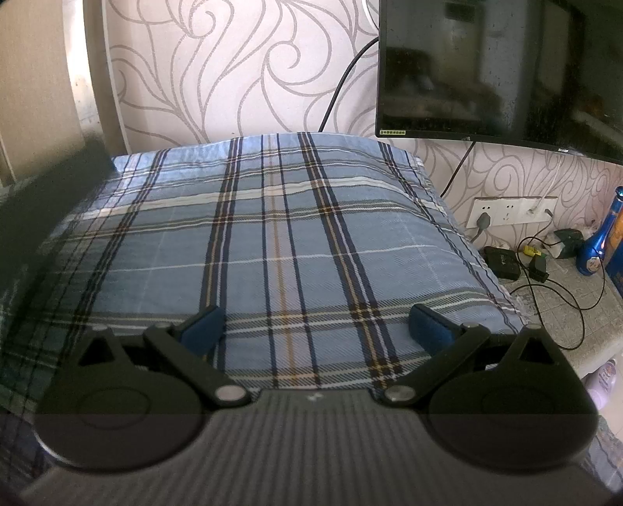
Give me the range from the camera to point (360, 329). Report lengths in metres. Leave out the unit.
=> 0.150
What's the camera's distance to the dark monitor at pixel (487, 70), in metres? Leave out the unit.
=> 0.356
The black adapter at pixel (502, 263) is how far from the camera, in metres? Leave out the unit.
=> 0.677
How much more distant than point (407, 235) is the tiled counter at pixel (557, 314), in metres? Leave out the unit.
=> 0.339
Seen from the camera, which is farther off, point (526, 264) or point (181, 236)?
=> point (526, 264)
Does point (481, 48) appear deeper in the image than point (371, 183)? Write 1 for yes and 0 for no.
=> 1
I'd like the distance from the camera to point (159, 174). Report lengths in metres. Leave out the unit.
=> 0.305
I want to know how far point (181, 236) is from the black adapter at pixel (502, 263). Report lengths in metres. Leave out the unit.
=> 0.779
